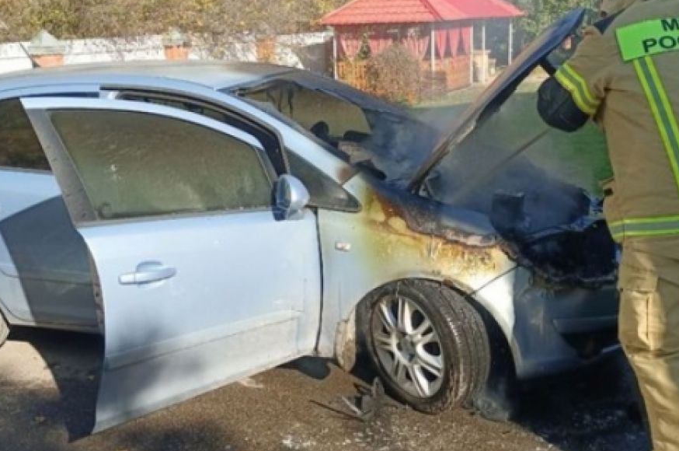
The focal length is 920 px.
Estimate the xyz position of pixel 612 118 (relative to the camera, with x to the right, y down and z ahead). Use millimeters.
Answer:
(981, -384, 3321)

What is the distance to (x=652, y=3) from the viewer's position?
10.9 ft

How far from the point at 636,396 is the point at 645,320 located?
1330 mm

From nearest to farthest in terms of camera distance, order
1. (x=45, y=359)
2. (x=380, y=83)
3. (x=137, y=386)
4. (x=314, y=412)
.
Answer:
1. (x=137, y=386)
2. (x=314, y=412)
3. (x=45, y=359)
4. (x=380, y=83)

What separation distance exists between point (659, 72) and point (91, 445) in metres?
2.90

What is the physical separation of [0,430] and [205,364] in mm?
1184

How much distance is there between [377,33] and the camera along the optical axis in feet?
86.5

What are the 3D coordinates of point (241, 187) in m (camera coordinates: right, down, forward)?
(-0.46, -0.18, 4.27)

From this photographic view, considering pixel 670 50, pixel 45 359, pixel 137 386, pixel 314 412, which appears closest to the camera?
pixel 670 50

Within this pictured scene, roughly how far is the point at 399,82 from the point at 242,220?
1832 cm

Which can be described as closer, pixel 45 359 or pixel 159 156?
pixel 159 156

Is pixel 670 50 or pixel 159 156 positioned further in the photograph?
pixel 159 156

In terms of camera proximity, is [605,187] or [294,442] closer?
[605,187]

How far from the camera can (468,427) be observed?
4.24m

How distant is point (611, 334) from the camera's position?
4.34 metres

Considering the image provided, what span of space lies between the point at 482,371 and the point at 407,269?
561mm

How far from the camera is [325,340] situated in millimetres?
4364

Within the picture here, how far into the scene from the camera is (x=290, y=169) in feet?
14.2

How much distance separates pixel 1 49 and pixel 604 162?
1058 centimetres

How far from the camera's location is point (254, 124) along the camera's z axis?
4.42 meters

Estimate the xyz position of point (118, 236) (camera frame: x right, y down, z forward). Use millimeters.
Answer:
(-919, 47, 3819)

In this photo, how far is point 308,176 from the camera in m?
4.30

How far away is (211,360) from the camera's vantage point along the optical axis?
3985 mm
